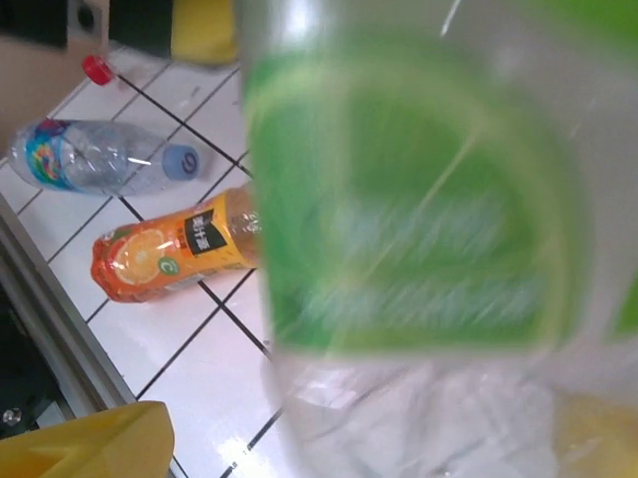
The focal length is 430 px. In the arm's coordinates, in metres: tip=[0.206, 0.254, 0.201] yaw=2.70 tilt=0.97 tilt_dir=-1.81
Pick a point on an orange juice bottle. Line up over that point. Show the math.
Orange juice bottle: pixel (149, 258)
Going straight down, the gripper lands at: (452, 461)
Error right in the image ≈ -0.196 m
Error up in the image ≈ 0.139 m
Image right, in the arm's axes = (cos(yaw), sin(yaw)) = (cos(2.70), sin(2.70)) = (-0.904, 0.427)
Image up, in the arm's axes = (-sin(yaw), cos(yaw)) = (-0.427, -0.904)
Move = error right × image right + error up × image up = -0.196 × (-0.904, 0.427) + 0.139 × (-0.427, -0.904) = (0.118, -0.209) m
Goal = tip + move = (0.206, 0.254) + (0.118, -0.209) = (0.324, 0.045) m
Distance to move = √(0.118² + (-0.209)²) = 0.240 m
Lined up already (within 0.02 m)? 0.240 ≥ 0.02, so no
